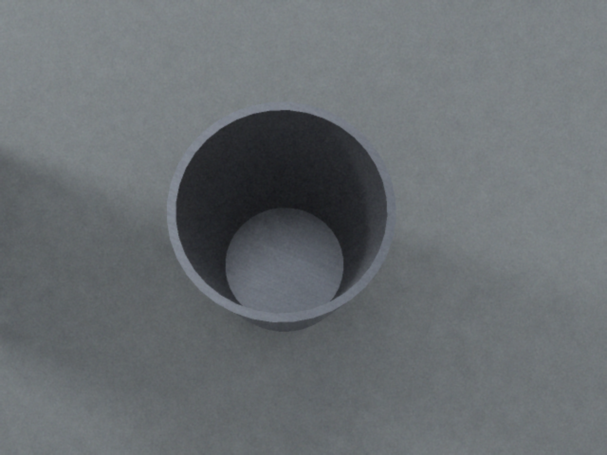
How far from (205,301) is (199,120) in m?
0.079

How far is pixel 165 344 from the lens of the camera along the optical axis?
447mm

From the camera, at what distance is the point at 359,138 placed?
0.380 meters

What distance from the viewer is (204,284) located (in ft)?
1.203

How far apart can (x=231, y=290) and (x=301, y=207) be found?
4.5 cm

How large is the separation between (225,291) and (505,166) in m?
0.134

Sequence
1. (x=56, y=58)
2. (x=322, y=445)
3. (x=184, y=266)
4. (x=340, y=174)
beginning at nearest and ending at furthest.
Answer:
(x=184, y=266), (x=340, y=174), (x=322, y=445), (x=56, y=58)

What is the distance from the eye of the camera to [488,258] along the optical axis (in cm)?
45.7

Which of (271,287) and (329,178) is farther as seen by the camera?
(271,287)

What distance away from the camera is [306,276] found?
451 millimetres

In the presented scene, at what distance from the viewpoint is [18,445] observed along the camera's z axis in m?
0.437

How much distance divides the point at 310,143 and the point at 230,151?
0.096ft

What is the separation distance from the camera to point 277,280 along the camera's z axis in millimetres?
451

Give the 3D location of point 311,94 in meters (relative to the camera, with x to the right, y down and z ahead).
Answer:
(0.003, -0.057, 0.476)

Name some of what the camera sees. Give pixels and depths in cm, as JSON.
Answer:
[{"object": "cup", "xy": [281, 213], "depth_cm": 45.8}]

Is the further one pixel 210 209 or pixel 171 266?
pixel 171 266

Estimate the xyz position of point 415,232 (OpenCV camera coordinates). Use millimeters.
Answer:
(47, 2, 460)

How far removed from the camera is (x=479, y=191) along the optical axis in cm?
46.5
